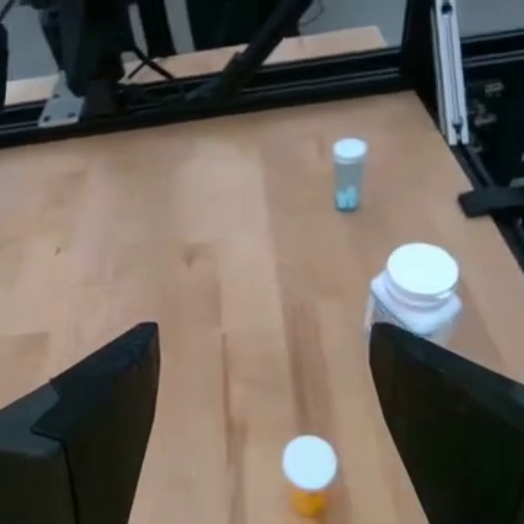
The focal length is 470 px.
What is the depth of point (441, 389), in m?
0.076
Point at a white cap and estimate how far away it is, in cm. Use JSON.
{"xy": [310, 460], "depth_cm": 22.8}
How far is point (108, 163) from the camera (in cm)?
52.4
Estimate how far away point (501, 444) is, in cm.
6.3
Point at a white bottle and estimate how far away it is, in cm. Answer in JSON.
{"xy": [414, 300], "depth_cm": 26.5}
